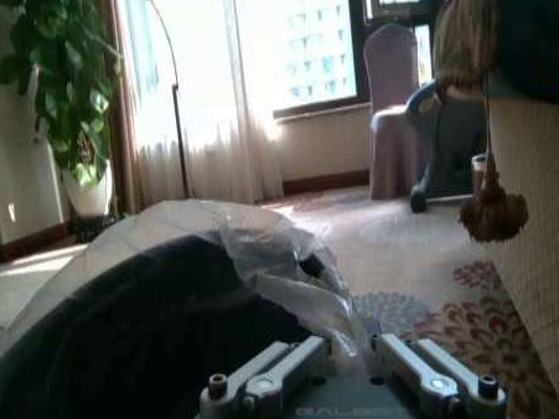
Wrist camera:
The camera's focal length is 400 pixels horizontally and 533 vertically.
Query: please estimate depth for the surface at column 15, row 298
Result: 2.10 meters
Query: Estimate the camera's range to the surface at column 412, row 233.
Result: 1.81 meters
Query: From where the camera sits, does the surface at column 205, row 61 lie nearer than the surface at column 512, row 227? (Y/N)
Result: N
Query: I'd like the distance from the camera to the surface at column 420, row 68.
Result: 3.05 meters
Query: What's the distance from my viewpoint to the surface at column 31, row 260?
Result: 2.84 meters
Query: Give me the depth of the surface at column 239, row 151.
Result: 3.33 meters
